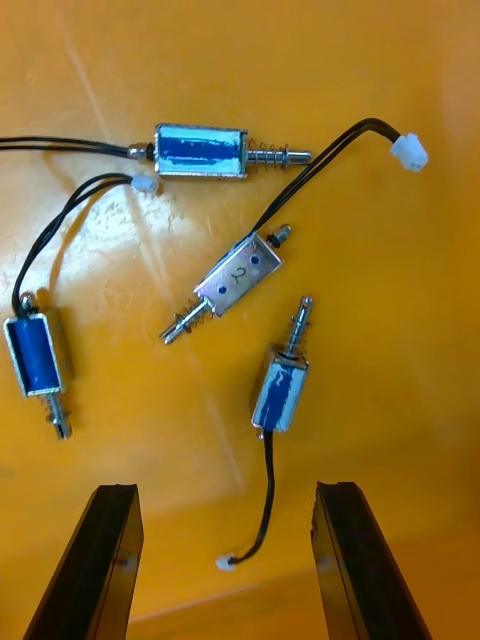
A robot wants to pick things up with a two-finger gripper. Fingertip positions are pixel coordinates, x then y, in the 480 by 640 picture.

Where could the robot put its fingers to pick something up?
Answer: [[216, 213], [297, 279]]

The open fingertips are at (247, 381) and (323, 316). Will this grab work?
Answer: No

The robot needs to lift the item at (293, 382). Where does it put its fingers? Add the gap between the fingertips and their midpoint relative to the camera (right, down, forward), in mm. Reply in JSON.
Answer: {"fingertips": [[236, 347], [330, 369]], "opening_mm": 39, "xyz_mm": [21, 19, 156]}

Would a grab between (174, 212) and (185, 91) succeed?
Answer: Yes

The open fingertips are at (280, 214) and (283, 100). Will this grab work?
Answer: No

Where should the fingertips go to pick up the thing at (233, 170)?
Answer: [[181, 210], [183, 95]]

